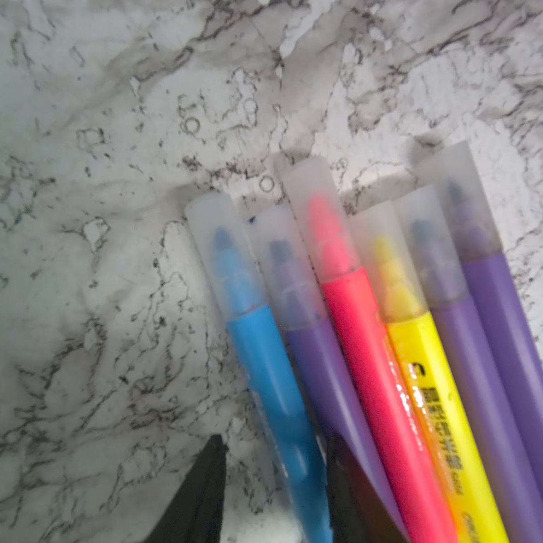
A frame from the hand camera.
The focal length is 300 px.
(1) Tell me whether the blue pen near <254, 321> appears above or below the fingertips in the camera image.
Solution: above
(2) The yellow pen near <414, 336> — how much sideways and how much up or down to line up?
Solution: right: 0.046 meters / up: 0.028 meters
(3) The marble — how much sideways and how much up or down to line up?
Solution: left: 0.077 meters / up: 0.015 meters
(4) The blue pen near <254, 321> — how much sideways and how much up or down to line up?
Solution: left: 0.005 meters / up: 0.034 meters
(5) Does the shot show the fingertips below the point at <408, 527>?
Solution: no
